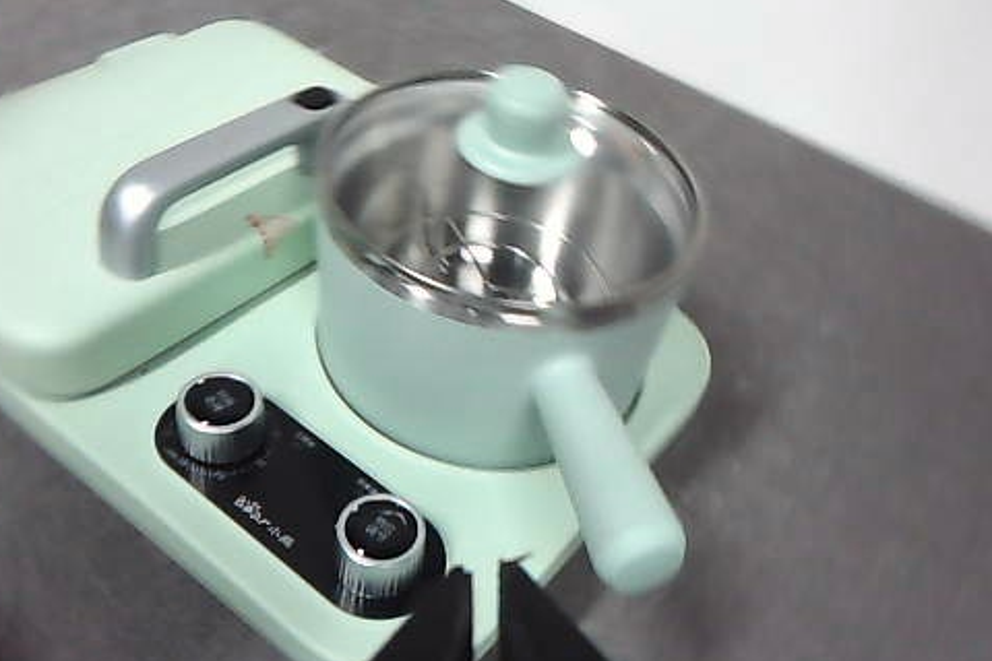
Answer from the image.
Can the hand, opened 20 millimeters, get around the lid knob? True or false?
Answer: False.
